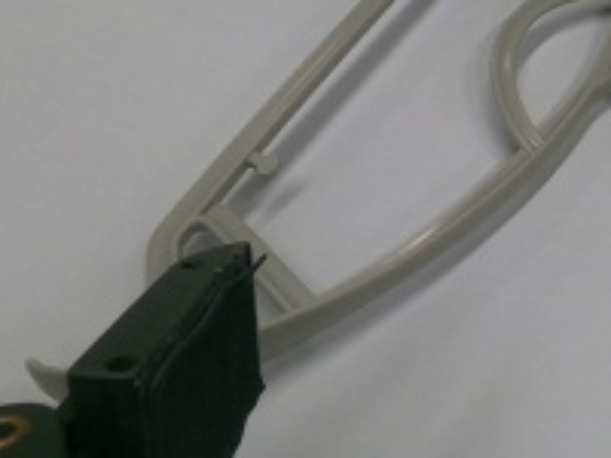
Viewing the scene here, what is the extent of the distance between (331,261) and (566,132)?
0.10 metres

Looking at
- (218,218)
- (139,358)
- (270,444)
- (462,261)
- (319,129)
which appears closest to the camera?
(139,358)

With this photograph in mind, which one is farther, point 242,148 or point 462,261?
point 242,148

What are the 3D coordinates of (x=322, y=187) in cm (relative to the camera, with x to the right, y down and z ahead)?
(0.7, -1.4, 23.6)

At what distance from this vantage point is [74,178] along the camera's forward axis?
9.79 inches

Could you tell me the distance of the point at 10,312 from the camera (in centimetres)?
21.6

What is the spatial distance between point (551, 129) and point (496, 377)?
0.11 metres

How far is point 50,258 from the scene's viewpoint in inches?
8.94

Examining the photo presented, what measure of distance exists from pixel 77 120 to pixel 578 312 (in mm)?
196

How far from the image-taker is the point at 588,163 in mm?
232

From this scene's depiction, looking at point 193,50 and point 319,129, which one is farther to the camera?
point 193,50

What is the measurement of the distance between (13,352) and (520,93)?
0.653ft

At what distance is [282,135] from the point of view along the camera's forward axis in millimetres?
253

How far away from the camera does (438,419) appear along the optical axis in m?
0.18

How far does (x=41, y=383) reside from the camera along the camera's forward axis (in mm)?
196

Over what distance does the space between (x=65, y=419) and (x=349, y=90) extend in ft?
0.70

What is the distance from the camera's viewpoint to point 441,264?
0.21 metres

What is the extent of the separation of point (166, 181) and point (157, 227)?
0.80 inches

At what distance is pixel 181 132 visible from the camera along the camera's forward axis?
25.9 centimetres

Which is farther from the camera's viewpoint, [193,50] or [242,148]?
[193,50]

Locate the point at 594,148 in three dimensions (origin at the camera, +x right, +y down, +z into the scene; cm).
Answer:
(10.8, -3.1, 23.6)

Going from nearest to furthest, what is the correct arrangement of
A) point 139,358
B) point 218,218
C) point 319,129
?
point 139,358 < point 218,218 < point 319,129

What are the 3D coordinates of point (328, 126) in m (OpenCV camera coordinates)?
(0.010, -0.039, 0.255)
